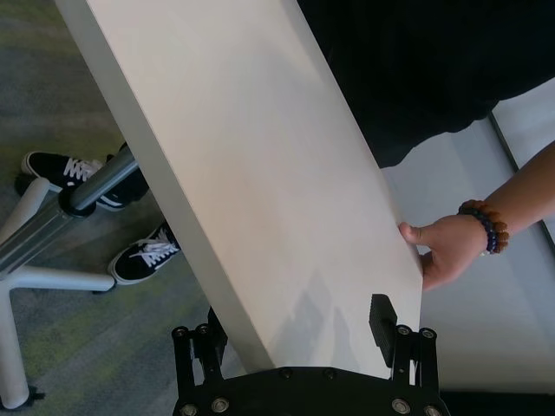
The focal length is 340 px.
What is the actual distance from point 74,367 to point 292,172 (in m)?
0.83

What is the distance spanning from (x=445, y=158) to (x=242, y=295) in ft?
3.99

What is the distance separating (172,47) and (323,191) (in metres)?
0.14

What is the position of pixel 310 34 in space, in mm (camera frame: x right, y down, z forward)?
(43, -233, 451)

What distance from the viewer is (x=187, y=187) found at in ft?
0.47

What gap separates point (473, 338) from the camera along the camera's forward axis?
1.33 m

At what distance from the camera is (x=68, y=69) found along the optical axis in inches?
43.01

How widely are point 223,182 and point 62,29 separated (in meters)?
1.32

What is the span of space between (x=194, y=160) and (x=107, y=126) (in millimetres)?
1138

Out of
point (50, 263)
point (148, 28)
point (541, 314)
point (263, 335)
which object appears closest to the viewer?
point (263, 335)

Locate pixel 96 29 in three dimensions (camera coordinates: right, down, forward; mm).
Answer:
(-75, -75, 141)

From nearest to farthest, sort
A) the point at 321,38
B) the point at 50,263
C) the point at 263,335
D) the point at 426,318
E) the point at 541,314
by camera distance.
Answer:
the point at 263,335 < the point at 321,38 < the point at 50,263 < the point at 541,314 < the point at 426,318

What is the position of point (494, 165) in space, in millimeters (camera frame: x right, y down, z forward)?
(718, -148, 1121)

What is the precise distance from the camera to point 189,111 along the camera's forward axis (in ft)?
0.54

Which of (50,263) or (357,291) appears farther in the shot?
(50,263)

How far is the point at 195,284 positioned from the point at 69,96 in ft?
2.37

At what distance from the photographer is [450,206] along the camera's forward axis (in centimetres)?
122.3

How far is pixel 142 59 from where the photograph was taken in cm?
15.2

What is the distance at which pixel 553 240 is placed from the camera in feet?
3.61

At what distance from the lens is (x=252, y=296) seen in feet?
0.48

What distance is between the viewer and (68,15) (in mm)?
146

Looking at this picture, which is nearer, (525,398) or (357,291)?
(357,291)

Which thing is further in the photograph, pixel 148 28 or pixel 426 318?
pixel 426 318
